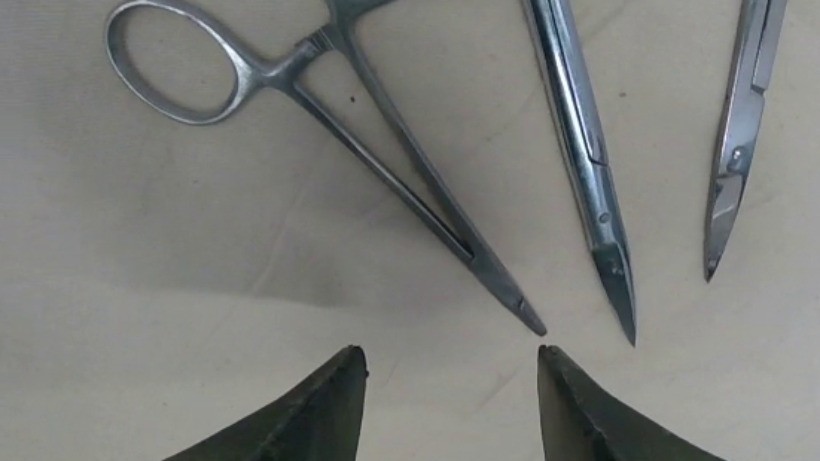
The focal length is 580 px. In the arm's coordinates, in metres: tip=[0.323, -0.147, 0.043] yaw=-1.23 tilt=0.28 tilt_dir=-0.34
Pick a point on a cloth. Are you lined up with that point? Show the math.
Cloth: at (177, 314)
Where the gripper would land: (439, 288)
Error right in the image ~ -0.072 m
Error up in the image ~ 0.001 m
Image right, in the arm's axes = (cos(yaw), sin(yaw)) = (cos(-1.23), sin(-1.23)) = (0.334, -0.942)
Image up, in the arm's axes = (-sin(yaw), cos(yaw)) = (0.942, 0.334)
Move = error right * image right + error up * image up = -0.072 * (0.334, -0.942) + 0.001 * (0.942, 0.334) = (-0.023, 0.068) m
Target = tip + move = (0.323, -0.147) + (-0.023, 0.068) = (0.300, -0.079) m
Length of the move = sqrt((-0.023)**2 + 0.068**2) = 0.072 m
Lined up (within 0.02 m)? 0.072 >= 0.02, so no
